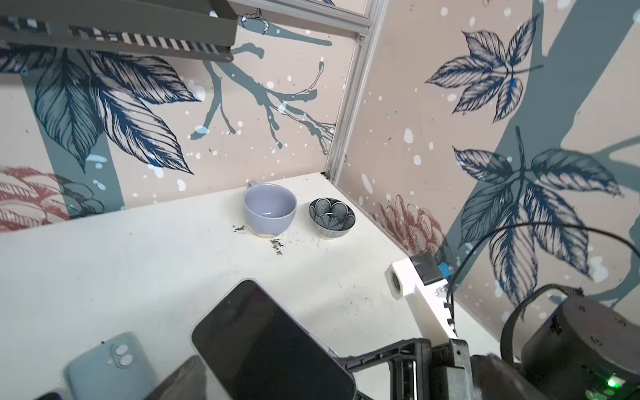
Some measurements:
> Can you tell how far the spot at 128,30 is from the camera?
I'd estimate 35.6cm.
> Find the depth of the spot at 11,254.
The camera is 49.0cm from the spot at 11,254.
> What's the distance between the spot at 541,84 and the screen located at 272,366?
They're about 57.2cm apart.
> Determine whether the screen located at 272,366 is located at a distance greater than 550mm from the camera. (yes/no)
No
